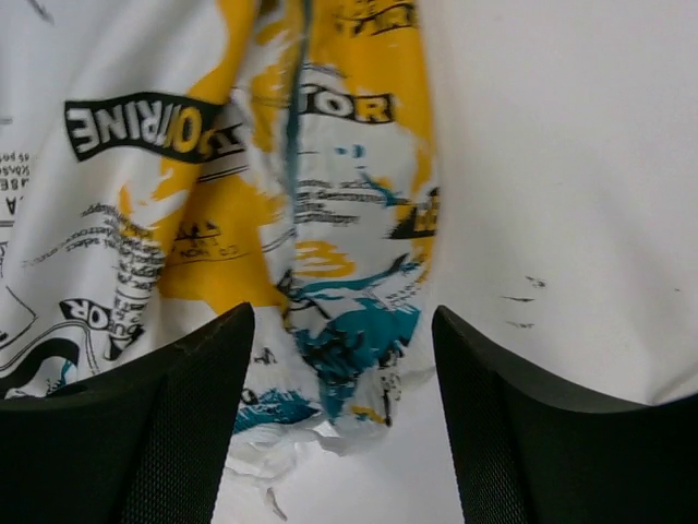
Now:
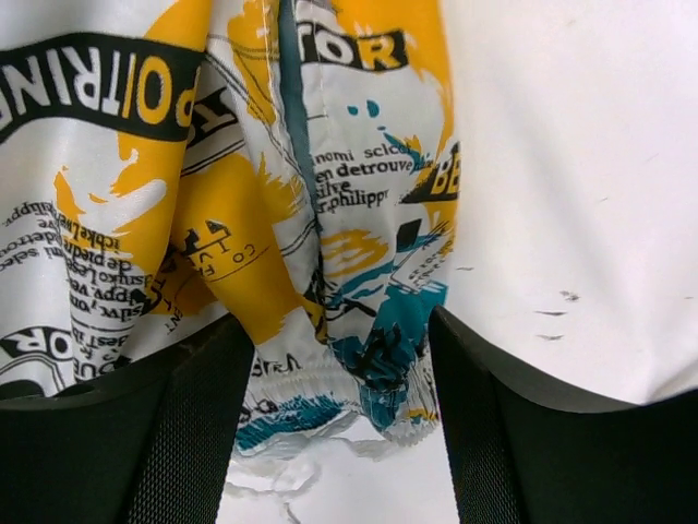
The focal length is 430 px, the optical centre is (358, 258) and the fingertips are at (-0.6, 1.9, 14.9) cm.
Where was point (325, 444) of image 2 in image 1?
[299, 436]
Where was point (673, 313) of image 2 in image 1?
[661, 306]
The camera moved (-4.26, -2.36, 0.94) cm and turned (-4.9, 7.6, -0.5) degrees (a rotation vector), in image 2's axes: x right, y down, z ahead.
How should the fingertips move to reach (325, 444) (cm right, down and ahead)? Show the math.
Same point in image 1: (299, 436)
Lens distortion: small
Without the rotation = (299, 436) rotated by (4.9, -7.6, 0.5) degrees = (241, 398)
Disparity in x = 241 - 325 = -84 px
Pixels from centre = 241 - 358 = -117 px
Depth = (focal length * move right - pixels from centre * move ahead) / disparity = (430 * (-4.26) - (-117) * 0.94) / (-84) = (-1831.8 - (-109.98)) / (-84) = -1721.82 / (-84) = 20.5 cm
Right of the camera = (x - centre x) * depth / focal length = (325 - 358) * 20.5 / 430 = -1.6 cm
Down from the camera = (y - centre y) * depth / focal length = (444 - 258) * 20.5 / 430 = 8.9 cm
Offset = (right, down, depth) - fingertips = (-1.6, 8.9, 20.5) - (-0.6, 1.9, 14.9) = (-1.0, 7.0, 5.6) cm
Between the fingers? no
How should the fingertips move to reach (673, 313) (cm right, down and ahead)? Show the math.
Same point in image 1: (661, 306)
Lens distortion: small
Without the rotation = (661, 306) rotated by (4.9, -7.6, 0.5) degrees = (581, 269)
Disparity in x = 581 - 673 = -92 px
Pixels from centre = 581 - 358 = 223 px
Depth = (focal length * move right - pixels from centre * move ahead) / disparity = (430 * (-4.26) - 223 * 0.94) / (-92) = (-1831.8 - 209.62) / (-92) = -2041.42 / (-92) = 22.2 cm
Right of the camera ≈ 16.5 cm
Down from the camera ≈ 2.9 cm
Offset = (right, down, depth) - fingertips = (16.5, 2.9, 22.2) - (-0.6, 1.9, 14.9) = (17.1, 1.0, 7.3) cm
Between the fingers? no
